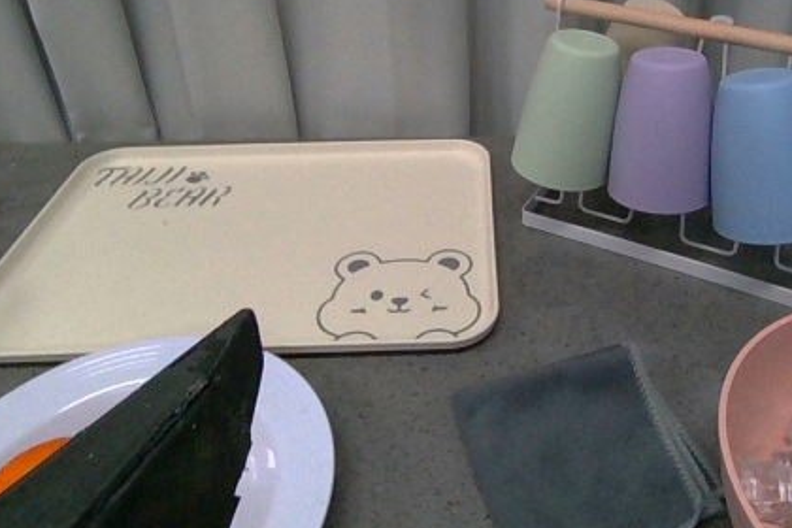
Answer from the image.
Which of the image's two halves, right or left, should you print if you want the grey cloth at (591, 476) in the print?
right
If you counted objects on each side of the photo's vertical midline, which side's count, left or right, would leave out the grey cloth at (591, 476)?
left
